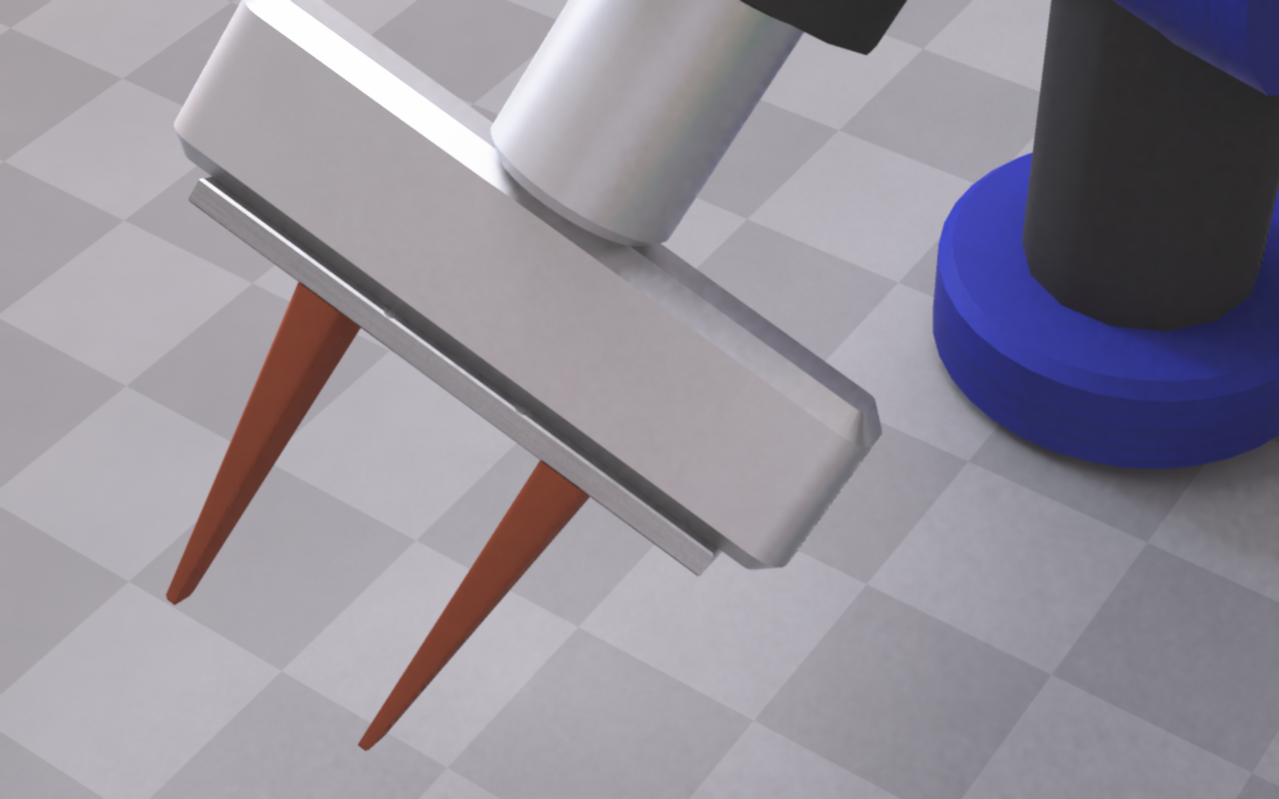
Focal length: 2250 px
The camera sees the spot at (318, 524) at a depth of 648 mm.
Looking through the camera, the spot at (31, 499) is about 658 mm away.
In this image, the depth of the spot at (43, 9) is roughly 840 mm.
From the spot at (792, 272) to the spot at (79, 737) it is 268 mm.
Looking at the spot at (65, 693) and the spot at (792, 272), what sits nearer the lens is the spot at (65, 693).
